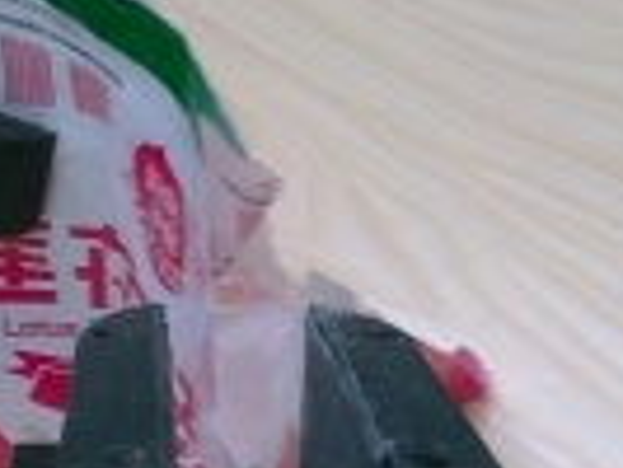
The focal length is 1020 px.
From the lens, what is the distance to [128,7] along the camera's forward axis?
6.03 inches

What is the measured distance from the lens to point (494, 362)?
301mm

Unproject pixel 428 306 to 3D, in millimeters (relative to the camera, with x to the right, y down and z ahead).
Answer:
(34, 23, 321)

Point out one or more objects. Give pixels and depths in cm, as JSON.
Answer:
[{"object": "bag", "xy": [11, 301], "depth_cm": 18.5}]

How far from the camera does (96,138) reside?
16.5 cm

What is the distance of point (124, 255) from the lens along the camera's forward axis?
0.17 m

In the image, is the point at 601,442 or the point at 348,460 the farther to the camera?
the point at 601,442

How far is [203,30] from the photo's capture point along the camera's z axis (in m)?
0.47

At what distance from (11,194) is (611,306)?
201 mm

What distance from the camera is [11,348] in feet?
0.63

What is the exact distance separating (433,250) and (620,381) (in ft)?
0.24

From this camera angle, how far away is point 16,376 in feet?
0.64

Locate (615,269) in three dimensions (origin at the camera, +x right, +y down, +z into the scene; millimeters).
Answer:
(89, 11, 322)

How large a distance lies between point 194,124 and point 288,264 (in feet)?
0.62

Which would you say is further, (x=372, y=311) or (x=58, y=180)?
(x=372, y=311)

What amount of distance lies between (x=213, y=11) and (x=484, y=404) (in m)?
0.25

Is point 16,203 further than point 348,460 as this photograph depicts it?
Yes

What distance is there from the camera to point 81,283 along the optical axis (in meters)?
0.18
